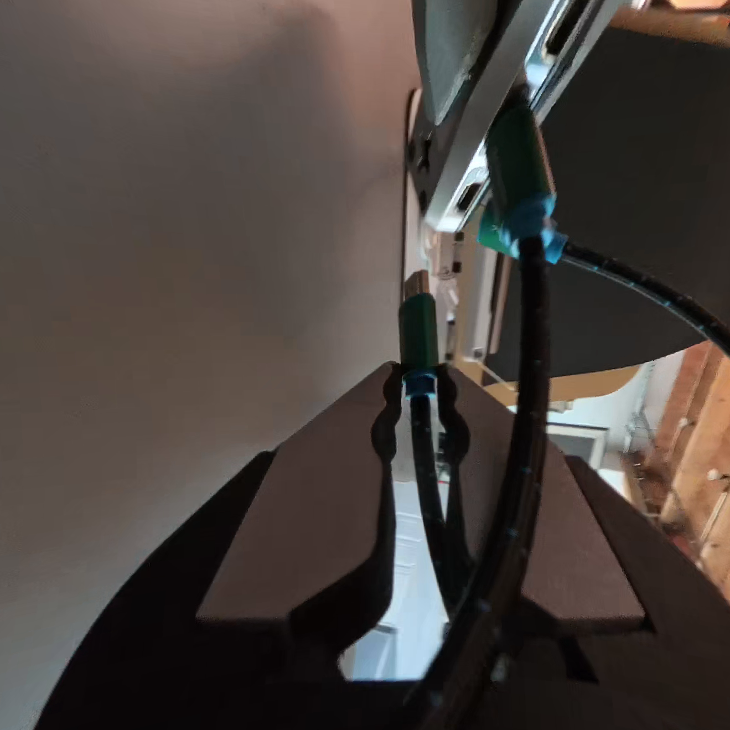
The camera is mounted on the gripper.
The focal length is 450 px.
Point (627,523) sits 71 mm from the camera.
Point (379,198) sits 374 mm from the camera.
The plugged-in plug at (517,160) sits 109 mm from the camera.
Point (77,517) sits 150 mm from the camera.
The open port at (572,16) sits 103 mm from the camera.
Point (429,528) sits 106 mm from the camera.
